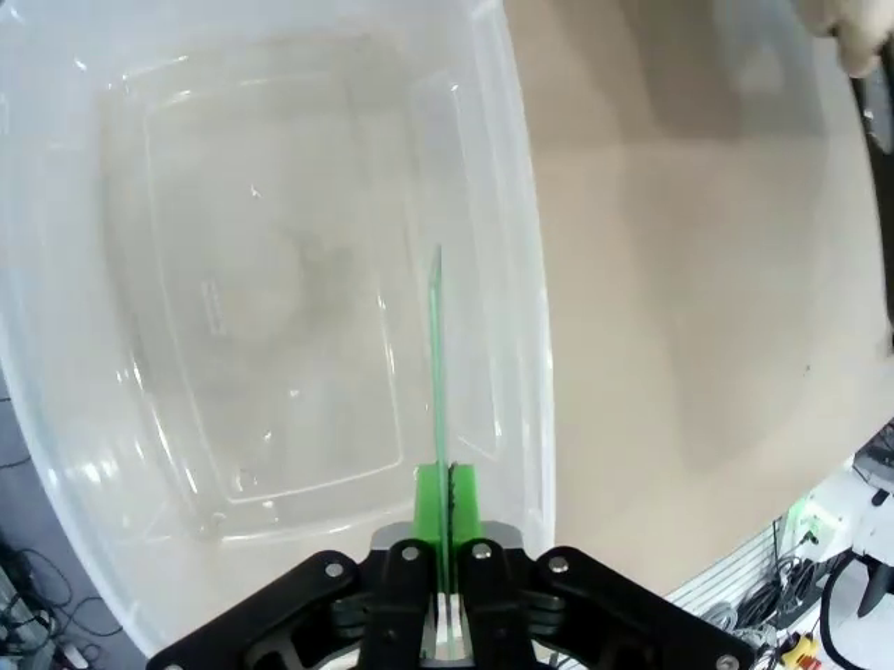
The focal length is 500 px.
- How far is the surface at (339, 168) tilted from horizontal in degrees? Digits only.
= 0
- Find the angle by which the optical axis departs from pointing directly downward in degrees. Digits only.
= 22
